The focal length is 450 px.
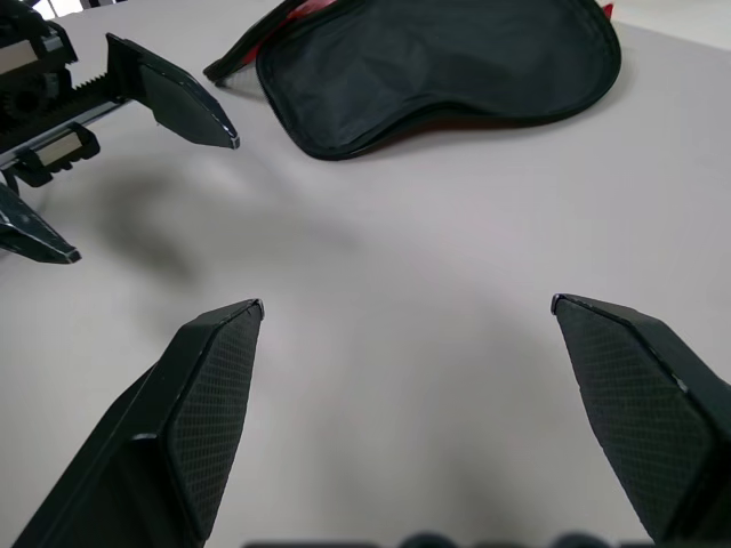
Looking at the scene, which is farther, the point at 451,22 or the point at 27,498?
the point at 451,22

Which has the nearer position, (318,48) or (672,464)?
(672,464)

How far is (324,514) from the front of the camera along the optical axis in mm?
139

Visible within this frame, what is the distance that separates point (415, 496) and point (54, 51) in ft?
0.692

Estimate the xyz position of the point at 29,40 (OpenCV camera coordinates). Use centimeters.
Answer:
(-12.6, -8.9, 17.0)

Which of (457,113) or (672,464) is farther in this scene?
(457,113)

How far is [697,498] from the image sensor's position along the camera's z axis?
0.200 ft

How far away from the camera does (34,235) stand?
0.479ft

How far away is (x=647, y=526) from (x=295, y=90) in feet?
1.091

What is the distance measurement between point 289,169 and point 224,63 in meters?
0.159

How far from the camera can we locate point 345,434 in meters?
0.157

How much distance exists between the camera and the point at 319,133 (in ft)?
1.001

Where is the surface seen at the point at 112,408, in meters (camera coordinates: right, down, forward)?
(-0.035, 0.019, 0.064)

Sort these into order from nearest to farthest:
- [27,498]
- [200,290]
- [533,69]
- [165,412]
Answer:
1. [165,412]
2. [27,498]
3. [200,290]
4. [533,69]

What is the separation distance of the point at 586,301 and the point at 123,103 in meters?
0.213

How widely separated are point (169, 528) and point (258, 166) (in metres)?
0.252

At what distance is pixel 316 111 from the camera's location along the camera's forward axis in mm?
317

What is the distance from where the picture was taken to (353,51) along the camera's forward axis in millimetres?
341

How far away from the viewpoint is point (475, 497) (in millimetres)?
133

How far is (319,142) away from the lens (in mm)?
300

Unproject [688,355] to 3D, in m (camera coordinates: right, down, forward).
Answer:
(0.051, 0.013, 0.069)

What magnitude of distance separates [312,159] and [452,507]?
0.222 metres

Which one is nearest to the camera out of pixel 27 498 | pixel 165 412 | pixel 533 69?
pixel 165 412
